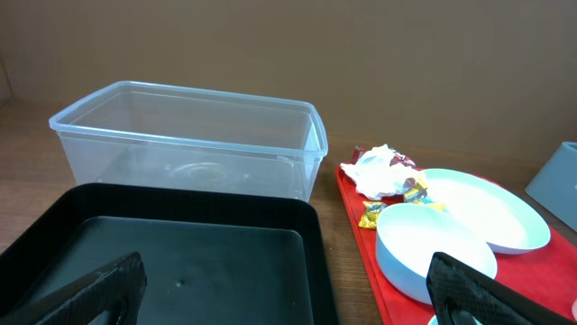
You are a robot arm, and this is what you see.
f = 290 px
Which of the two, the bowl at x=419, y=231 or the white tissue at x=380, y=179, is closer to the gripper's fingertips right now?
the bowl

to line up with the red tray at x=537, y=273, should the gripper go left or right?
right

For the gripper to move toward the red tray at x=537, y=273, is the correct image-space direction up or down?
down

